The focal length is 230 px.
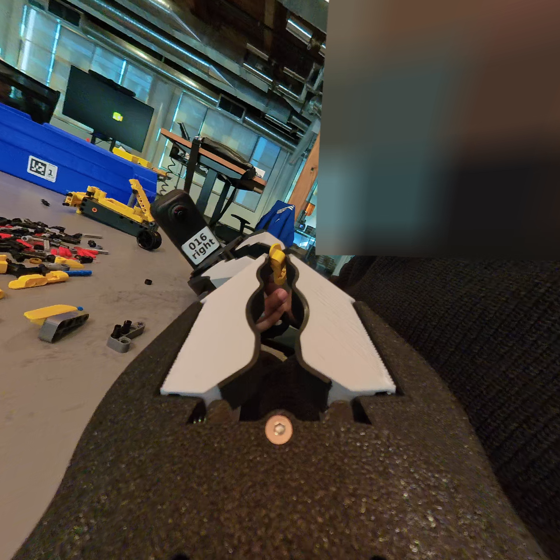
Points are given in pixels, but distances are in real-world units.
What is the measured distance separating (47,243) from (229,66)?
5.204 metres

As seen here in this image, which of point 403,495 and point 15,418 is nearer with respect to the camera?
point 403,495

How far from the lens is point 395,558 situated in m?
0.037

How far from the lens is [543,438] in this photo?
0.119 meters

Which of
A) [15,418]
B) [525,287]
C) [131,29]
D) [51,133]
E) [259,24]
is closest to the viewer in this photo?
[15,418]

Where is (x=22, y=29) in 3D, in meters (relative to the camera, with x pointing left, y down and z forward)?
(4.847, -4.704, 4.419)

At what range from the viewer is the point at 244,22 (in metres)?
3.458

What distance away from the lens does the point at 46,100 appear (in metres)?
1.557

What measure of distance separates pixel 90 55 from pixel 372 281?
7.758 metres

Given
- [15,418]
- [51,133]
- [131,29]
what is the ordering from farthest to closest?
[131,29], [51,133], [15,418]

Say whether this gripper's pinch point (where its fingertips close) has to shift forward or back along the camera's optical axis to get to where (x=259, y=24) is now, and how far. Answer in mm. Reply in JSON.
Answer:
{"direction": "forward", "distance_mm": 2990}

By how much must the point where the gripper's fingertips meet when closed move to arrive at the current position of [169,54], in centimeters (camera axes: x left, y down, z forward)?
(203.7, -413.2, 417.1)

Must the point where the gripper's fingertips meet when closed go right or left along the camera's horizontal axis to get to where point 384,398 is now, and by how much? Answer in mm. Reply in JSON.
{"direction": "right", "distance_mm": 28}

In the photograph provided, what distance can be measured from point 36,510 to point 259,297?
0.368 ft

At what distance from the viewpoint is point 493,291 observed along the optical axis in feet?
0.539

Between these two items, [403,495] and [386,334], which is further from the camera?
[386,334]

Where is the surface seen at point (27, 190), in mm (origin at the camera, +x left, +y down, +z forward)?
(414, -146, 385)

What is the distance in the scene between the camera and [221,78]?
14.456 ft

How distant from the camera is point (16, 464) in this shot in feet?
0.309

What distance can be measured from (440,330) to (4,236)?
401 mm

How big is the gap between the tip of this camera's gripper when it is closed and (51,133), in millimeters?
527

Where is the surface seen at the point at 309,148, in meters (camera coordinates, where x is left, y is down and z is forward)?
(-0.604, -2.700, 4.838)

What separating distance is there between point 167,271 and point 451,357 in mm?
334

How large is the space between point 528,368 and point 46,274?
35.5cm

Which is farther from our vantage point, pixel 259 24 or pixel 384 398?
pixel 259 24

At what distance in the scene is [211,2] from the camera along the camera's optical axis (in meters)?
3.414

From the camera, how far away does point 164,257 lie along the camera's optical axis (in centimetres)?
38.0
